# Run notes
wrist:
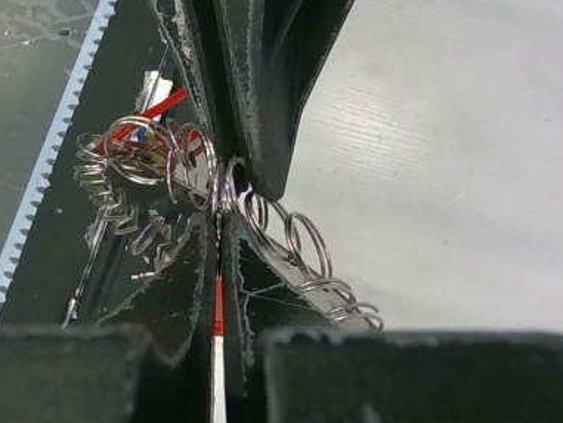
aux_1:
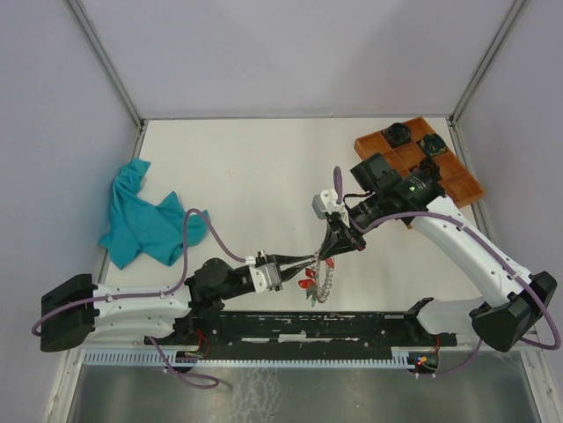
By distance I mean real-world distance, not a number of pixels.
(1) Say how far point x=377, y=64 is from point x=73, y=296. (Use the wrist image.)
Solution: 26.9cm
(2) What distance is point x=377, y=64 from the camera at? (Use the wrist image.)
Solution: 40.7cm
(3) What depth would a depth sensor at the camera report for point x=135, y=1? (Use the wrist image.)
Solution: 42.0cm
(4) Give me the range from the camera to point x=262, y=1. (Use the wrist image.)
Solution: 13.9cm
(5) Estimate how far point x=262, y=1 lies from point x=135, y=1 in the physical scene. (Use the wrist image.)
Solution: 31.9cm
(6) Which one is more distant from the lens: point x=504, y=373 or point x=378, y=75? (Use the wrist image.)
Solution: Point x=378, y=75
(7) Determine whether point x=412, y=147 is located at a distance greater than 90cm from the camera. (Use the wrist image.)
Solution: No
